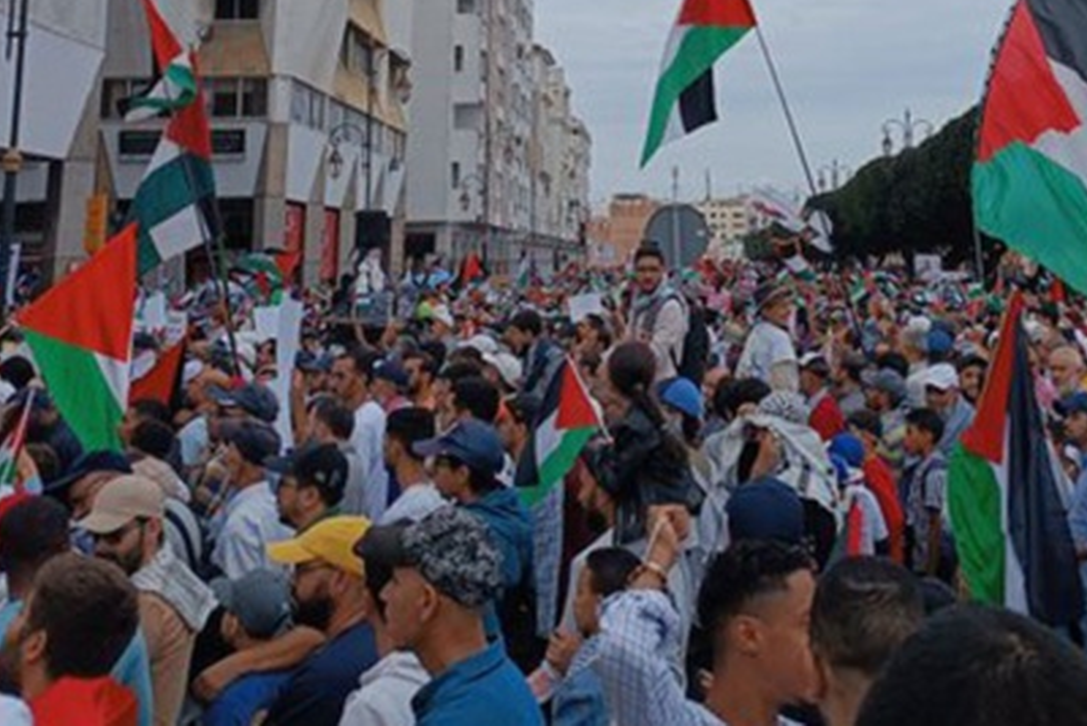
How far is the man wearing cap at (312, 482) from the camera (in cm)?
448.8
